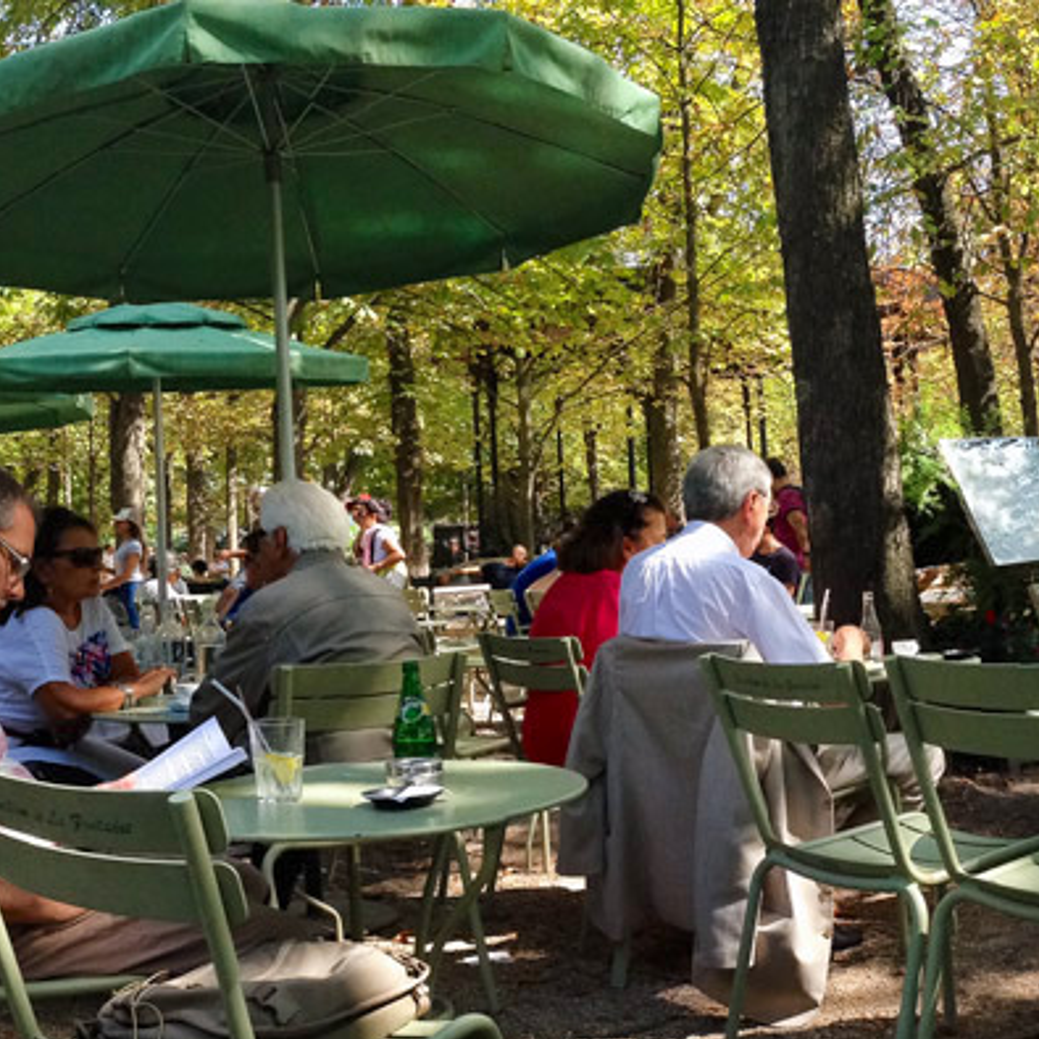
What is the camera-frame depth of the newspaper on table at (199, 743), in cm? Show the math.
Edge pixels: (229, 689), (138, 791)
True size parallel to the image plane ≈ 26.9 cm
Size in pixels = sqrt((229 - 138)^2 + (791 - 689)^2) = 137 px
Focal length ≈ 1720 px
Depth = focal length * true size / size in pixels = 1720 * 26.9 / 137 = 337.7 cm
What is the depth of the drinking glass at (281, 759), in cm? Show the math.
Edge pixels: (277, 717), (277, 802)
True size parallel to the image plane ≈ 18.6 cm
Size in pixels = 802 - 717 = 85 px
Depth = focal length * true size / size in pixels = 1720 * 18.6 / 85 = 376.4 cm
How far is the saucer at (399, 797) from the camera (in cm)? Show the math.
Edge pixels: (363, 795), (445, 791)
True size parallel to the image plane ≈ 17.2 cm
Size in pixels = sqrt((445 - 363)^2 + (795 - 791)^2) = 82 px
Depth = focal length * true size / size in pixels = 1720 * 17.2 / 82 = 360.8 cm
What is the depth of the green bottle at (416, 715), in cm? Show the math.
Edge pixels: (414, 660), (416, 759)
True size parallel to the image plane ≈ 26.4 cm
Size in pixels = sqrt((416 - 414)^2 + (759 - 660)^2) = 99 px
Depth = focal length * true size / size in pixels = 1720 * 26.4 / 99 = 458.7 cm
